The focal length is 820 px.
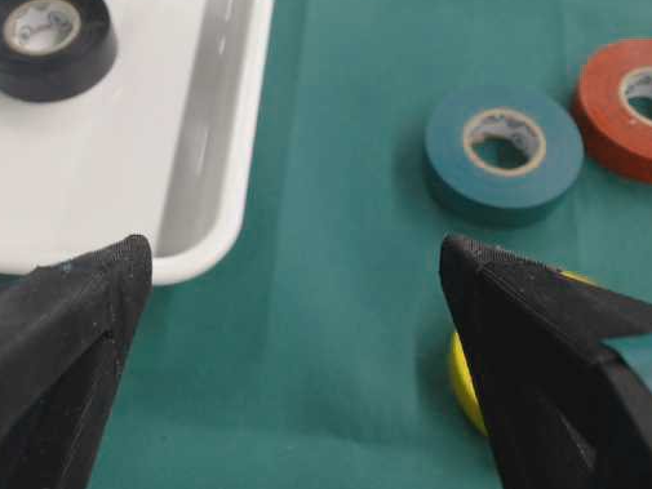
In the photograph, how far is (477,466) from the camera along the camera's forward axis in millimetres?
320

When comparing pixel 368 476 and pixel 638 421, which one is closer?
pixel 638 421

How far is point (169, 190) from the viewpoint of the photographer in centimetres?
37.4

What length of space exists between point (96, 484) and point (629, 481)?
25.5 cm

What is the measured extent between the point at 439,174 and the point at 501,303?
237 mm

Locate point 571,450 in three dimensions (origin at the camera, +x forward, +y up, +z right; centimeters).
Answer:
(12.7, -3.1, 3.7)

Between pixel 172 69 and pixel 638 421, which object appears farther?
pixel 172 69

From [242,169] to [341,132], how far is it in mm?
79

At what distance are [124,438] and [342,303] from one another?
0.104 metres

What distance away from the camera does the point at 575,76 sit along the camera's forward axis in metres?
0.419

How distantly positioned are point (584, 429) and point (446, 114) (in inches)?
11.38

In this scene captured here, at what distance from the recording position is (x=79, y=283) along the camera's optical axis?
0.126 m

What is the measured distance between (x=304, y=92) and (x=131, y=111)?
86 millimetres

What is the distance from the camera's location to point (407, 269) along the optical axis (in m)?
0.361

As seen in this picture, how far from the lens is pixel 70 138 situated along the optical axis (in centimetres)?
38.6

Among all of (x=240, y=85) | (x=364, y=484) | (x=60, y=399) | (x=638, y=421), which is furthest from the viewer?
(x=240, y=85)

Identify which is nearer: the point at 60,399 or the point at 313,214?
the point at 60,399

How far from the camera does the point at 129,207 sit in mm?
369

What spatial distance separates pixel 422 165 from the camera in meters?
0.388

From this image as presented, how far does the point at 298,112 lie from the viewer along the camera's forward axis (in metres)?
0.400

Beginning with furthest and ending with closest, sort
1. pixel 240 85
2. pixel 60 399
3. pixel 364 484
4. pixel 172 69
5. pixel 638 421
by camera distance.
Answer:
pixel 172 69 > pixel 240 85 > pixel 364 484 > pixel 60 399 > pixel 638 421

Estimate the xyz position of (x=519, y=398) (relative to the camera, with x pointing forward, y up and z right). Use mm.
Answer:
(136, -25, 31)

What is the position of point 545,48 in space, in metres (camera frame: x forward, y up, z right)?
(0.428, 0.102, 0.113)
